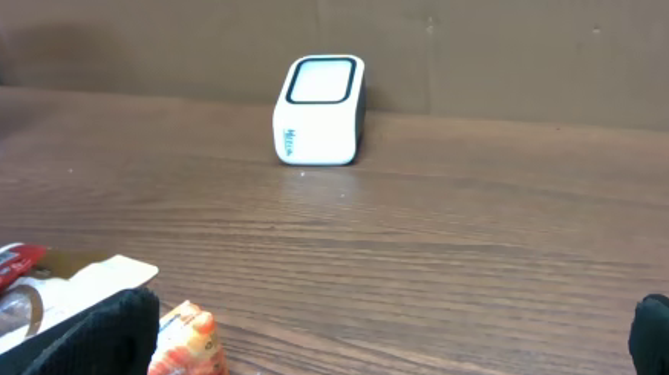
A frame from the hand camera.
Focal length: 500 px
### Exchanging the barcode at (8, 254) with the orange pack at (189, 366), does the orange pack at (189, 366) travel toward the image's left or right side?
left

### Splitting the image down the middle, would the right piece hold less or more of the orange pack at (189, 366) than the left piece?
less

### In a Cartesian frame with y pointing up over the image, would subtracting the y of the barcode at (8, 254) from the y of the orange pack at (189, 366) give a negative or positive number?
negative

